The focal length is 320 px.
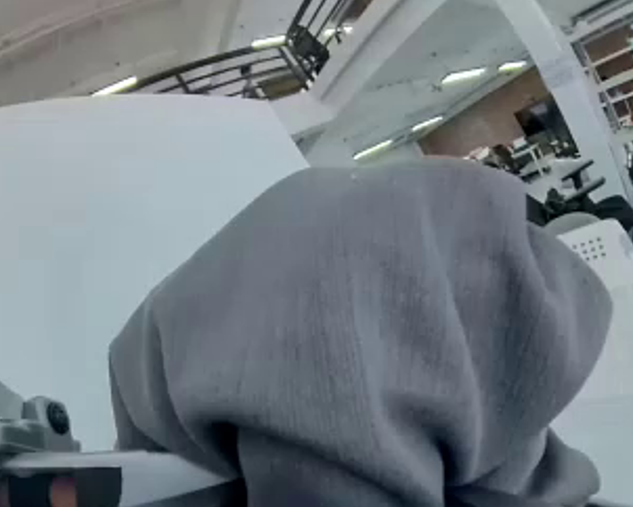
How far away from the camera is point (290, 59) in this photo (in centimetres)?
419.5

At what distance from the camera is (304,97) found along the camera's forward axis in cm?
397.4

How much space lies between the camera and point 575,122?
193.3 centimetres

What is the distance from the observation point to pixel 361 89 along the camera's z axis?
358.4 cm

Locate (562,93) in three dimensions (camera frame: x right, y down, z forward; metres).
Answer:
(1.761, -1.296, 1.920)

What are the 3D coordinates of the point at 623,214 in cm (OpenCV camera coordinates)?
(171.5, -31.7, 135.8)

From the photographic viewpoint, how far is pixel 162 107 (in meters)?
1.553

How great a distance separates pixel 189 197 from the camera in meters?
1.390

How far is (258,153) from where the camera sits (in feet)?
5.559

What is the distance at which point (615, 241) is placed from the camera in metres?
0.456

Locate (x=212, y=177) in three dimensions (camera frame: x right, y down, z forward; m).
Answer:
(-0.485, -0.366, 1.500)

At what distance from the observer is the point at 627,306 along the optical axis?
308mm
